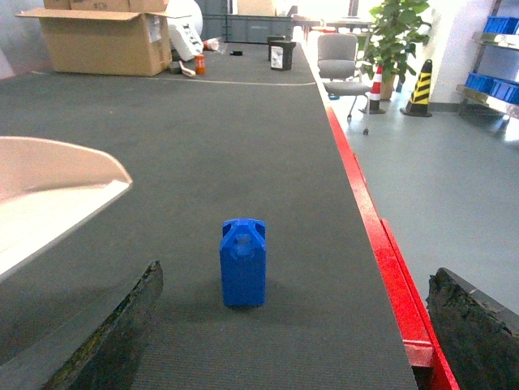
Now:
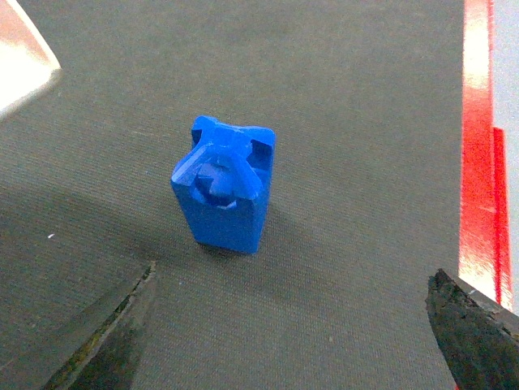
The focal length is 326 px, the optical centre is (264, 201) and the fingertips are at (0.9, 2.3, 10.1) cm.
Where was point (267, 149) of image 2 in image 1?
[263, 229]
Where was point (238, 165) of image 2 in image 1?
[254, 232]
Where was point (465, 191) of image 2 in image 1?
[376, 251]
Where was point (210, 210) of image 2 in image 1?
[240, 264]
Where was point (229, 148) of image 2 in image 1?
[247, 225]
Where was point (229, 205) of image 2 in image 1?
[250, 257]
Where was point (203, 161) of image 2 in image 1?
[236, 233]
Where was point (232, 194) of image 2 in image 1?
[252, 249]
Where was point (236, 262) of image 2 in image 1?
[254, 311]
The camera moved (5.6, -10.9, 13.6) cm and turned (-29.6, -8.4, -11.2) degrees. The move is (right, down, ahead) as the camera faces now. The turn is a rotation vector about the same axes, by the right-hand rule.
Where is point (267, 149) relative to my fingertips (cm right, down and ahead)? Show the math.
Same point in image 1: (263, 229)
Lens distortion: small
Without the rotation = (263, 229) rotated by (29.6, 8.4, 11.2) degrees = (326, 56)
Shift in y = 56 - 149 = -93 px
Pixels from centre = 56 - 201 = -145 px
Depth = (focal length × move down - pixels from centre × move ahead) / shift = (326 × (-10.9) - (-145) × 13.6) / (-93) = (-3553.4 - (-1972)) / (-93) = -1581.4 / (-93) = 17.0 cm
Right of the camera = (x - centre x) × depth / focal length = (267 - 264) × 17.0 / 326 = 0.2 cm
Down from the camera = (y - centre y) × depth / focal length = (149 - 201) × 17.0 / 326 = -2.7 cm
From the fingertips = (right, down, depth) - fingertips = (0.2, -2.7, 17.0) - (0.9, 2.3, 10.1) = (-0.7, -5.0, 6.9) cm
Is that point where the fingertips would close? no
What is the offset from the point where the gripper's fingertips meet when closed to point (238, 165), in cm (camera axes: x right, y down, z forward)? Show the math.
Same point in image 1: (254, 232)
Lens distortion: small
Without the rotation = (254, 232) rotated by (29.6, 8.4, 11.2) degrees = (316, 57)
Shift in y = 57 - 165 = -108 px
Pixels from centre = 57 - 201 = -144 px
Depth = (focal length × move down - pixels from centre × move ahead) / shift = (326 × (-10.9) - (-144) × 13.6) / (-108) = (-3553.4 - (-1958.4)) / (-108) = -1595 / (-108) = 14.8 cm
Right of the camera = (x - centre x) × depth / focal length = (238 - 264) × 14.8 / 326 = -1.2 cm
Down from the camera = (y - centre y) × depth / focal length = (165 - 201) × 14.8 / 326 = -1.6 cm
From the fingertips = (right, down, depth) - fingertips = (-1.2, -1.6, 14.8) - (0.9, 2.3, 10.1) = (-2.1, -3.9, 4.7) cm
Is that point where the fingertips would close? no
